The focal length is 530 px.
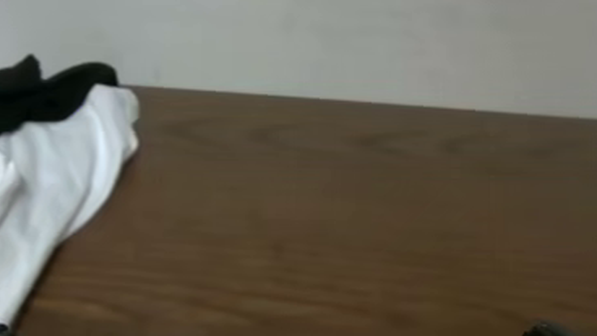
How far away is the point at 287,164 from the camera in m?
0.493

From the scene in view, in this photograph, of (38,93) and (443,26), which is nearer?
(38,93)

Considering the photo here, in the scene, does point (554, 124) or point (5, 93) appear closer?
point (5, 93)

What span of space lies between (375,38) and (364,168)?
18.3 centimetres

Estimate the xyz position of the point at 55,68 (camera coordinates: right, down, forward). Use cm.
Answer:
(-27.5, -11.2, 58.2)

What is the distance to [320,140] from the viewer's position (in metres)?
0.545

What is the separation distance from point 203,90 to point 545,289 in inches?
16.12

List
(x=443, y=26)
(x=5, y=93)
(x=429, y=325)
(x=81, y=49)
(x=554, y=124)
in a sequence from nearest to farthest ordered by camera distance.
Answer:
1. (x=429, y=325)
2. (x=5, y=93)
3. (x=81, y=49)
4. (x=443, y=26)
5. (x=554, y=124)

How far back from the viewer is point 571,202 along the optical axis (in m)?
0.508

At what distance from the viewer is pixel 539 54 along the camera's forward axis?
0.651 m

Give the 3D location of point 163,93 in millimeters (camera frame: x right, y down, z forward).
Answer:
(-154, -85, 591)

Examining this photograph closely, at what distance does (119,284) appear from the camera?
33.4 centimetres

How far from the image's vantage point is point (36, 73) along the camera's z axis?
0.476 m

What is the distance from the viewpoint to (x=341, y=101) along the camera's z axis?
2.106ft

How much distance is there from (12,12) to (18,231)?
1.078ft

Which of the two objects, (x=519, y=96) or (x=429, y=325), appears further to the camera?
(x=519, y=96)

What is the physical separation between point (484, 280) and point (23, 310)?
31.1 cm

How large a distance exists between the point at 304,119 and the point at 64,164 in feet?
0.888

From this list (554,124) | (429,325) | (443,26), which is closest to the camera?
(429,325)

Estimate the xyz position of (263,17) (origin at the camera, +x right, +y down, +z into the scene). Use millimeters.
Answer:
(-39, -167, 582)

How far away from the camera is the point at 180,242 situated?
1.238ft

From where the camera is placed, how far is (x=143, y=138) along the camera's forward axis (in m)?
0.497

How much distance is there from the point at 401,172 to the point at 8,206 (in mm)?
339
